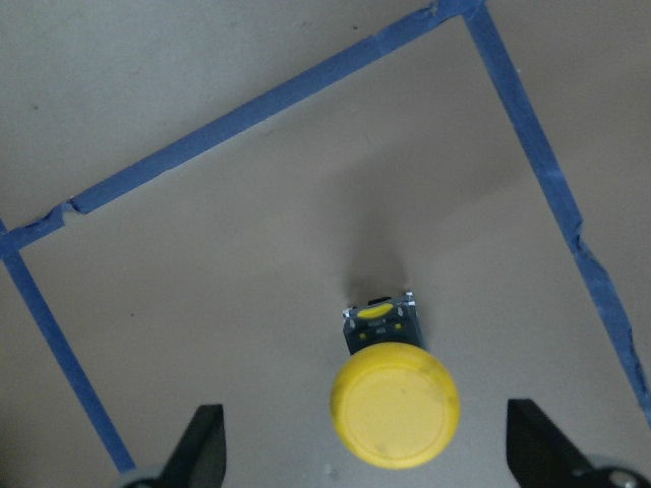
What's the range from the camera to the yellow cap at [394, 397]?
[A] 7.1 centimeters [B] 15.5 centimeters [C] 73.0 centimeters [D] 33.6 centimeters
B
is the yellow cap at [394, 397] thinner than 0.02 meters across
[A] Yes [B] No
B
